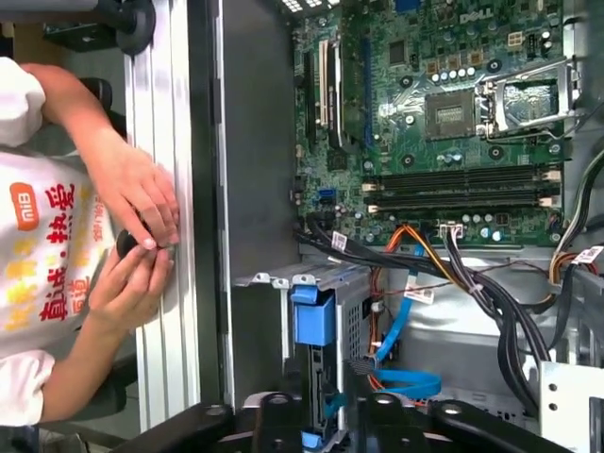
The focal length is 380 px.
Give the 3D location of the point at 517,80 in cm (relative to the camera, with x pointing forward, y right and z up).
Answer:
(31.0, 18.2, 12.6)

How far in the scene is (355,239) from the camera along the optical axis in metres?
0.38

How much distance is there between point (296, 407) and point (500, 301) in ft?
0.73

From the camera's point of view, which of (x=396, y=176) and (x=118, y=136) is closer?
(x=396, y=176)

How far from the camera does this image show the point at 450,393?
359mm

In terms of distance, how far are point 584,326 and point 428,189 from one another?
15.7 cm

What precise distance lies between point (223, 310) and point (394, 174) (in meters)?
0.20

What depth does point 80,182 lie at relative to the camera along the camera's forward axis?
65.5 centimetres

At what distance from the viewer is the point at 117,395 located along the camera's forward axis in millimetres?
667

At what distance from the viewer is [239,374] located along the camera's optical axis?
284mm

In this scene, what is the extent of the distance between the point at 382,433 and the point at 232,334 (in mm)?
190

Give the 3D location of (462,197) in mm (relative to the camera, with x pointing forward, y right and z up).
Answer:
(325, 142, 29)

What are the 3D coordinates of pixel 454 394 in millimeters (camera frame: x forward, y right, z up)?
(357, 149, -158)

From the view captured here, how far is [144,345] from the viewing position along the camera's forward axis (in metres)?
0.56

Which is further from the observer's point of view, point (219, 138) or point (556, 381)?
point (219, 138)

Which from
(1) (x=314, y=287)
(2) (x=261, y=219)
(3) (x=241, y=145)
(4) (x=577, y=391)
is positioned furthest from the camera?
(2) (x=261, y=219)

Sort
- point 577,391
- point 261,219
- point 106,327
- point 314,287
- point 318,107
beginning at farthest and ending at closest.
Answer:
point 106,327 > point 318,107 > point 261,219 > point 314,287 > point 577,391

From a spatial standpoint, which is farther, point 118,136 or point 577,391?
point 118,136

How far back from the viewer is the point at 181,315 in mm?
523

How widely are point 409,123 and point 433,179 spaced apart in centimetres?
5.9

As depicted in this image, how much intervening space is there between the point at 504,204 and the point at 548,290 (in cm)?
7.5

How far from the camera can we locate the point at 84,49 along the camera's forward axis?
78.58 inches

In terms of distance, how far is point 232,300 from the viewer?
274 mm
